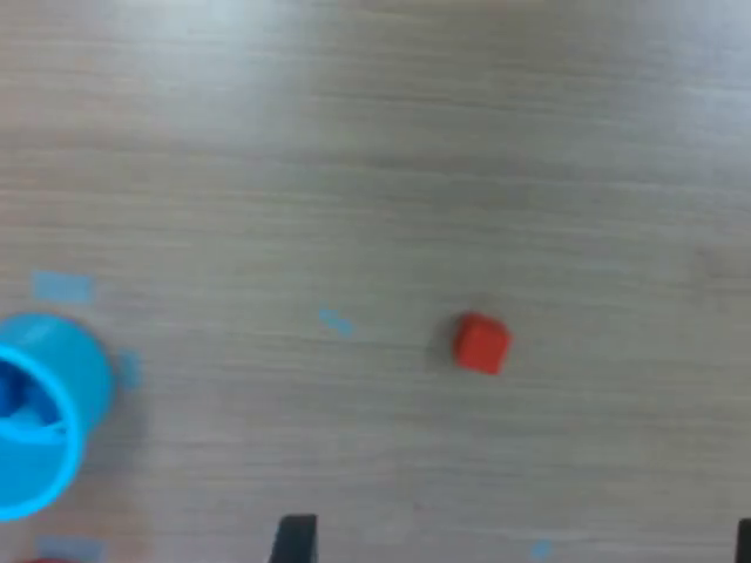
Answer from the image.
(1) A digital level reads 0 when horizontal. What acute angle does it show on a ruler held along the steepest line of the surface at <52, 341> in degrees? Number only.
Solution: 83
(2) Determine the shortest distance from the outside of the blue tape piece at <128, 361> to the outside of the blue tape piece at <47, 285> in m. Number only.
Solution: 0.034
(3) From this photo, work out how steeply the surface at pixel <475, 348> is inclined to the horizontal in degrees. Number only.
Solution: 6
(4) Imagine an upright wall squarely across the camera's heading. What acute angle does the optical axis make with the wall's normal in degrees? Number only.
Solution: 75
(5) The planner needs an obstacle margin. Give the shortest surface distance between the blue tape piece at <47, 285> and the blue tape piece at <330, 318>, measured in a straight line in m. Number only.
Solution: 0.133
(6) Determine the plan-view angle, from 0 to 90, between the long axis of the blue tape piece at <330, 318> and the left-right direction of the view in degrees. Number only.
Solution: 36
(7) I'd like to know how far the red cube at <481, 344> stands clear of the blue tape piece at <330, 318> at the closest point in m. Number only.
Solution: 0.060
